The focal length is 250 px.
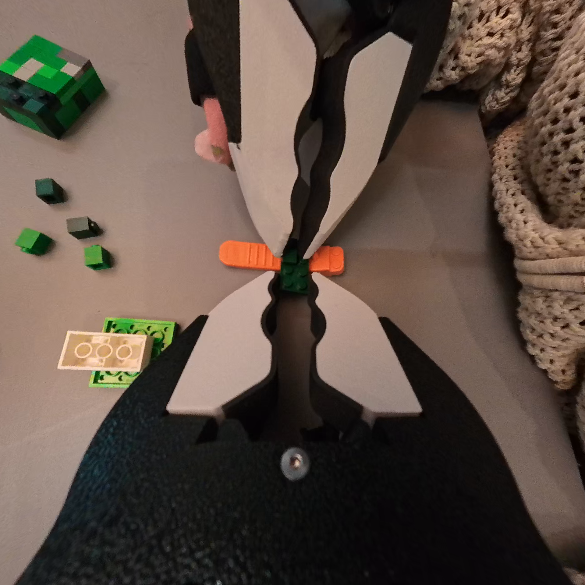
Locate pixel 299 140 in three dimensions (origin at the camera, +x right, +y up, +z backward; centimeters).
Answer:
(0.5, 10.8, -17.4)

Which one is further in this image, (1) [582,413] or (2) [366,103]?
(1) [582,413]

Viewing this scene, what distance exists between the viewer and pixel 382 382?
7.0 centimetres

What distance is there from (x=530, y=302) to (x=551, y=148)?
0.08 meters

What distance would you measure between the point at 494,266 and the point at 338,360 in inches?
6.69

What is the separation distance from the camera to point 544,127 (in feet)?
0.43

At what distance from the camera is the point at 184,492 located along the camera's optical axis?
45 mm

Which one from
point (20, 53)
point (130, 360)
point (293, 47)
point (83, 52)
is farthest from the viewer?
point (83, 52)

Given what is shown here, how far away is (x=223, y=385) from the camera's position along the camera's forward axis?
0.225 ft

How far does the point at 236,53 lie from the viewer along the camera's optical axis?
3.01 inches

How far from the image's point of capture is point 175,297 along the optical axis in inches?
5.31

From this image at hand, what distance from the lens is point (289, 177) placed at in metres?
0.10

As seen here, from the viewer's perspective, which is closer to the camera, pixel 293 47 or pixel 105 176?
pixel 293 47

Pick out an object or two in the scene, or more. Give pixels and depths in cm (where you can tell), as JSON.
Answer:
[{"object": "grey table", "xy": [142, 158], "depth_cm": 15.2}, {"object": "knitted blanket", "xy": [535, 189]}]

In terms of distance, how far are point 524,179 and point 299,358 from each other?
0.624ft

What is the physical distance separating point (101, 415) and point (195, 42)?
0.16 meters

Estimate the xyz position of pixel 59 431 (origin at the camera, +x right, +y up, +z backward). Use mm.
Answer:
(-105, -63, -111)

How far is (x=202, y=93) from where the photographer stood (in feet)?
0.33
